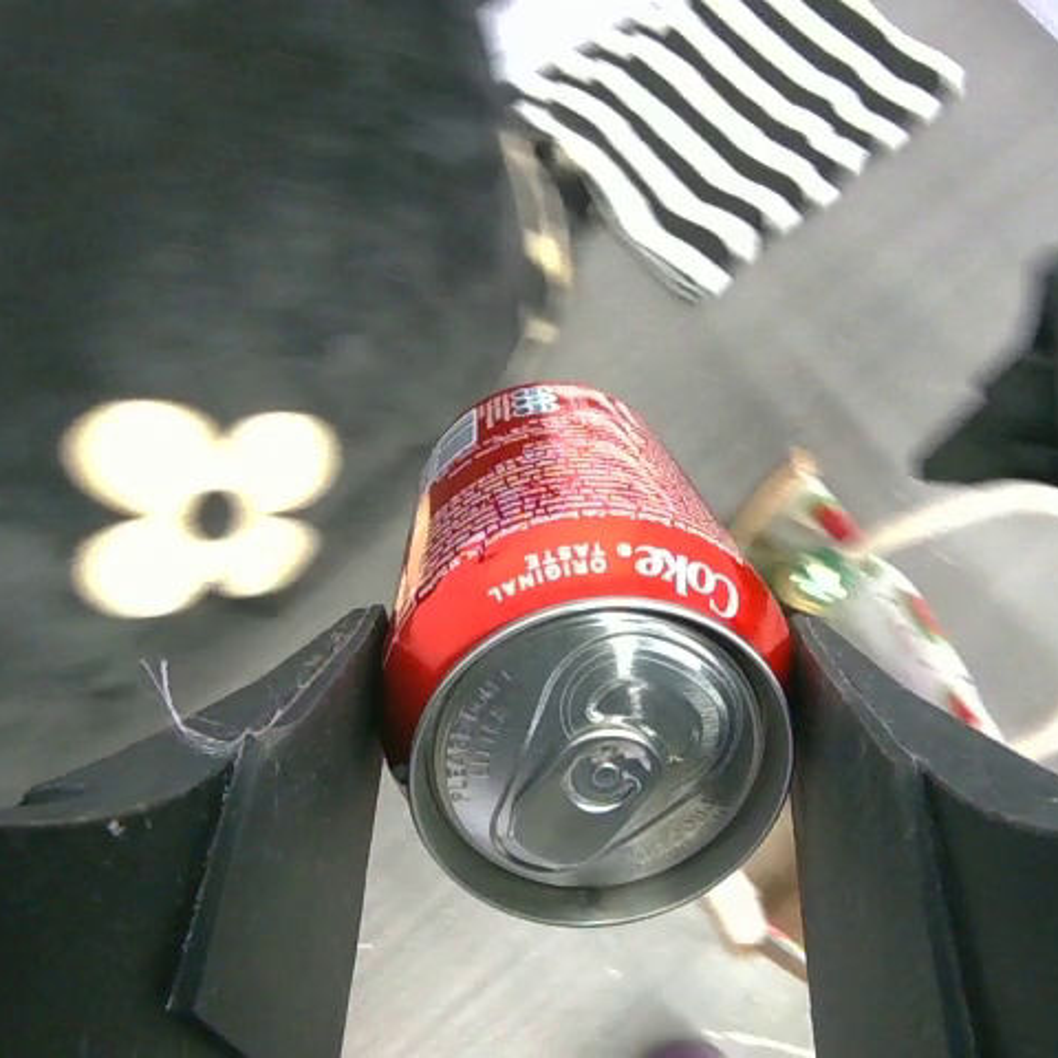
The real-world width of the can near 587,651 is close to 6 cm.
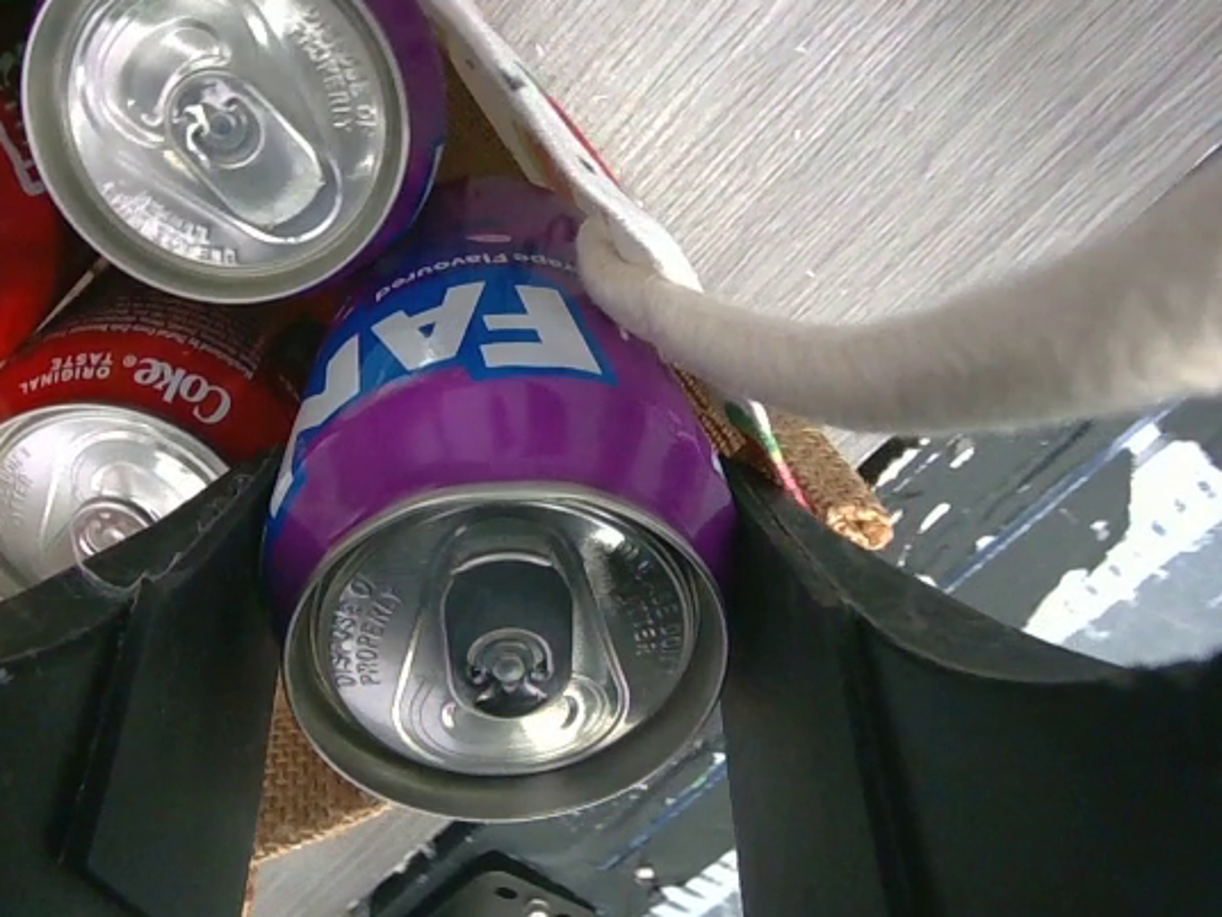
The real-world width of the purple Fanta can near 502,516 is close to 6 cm.
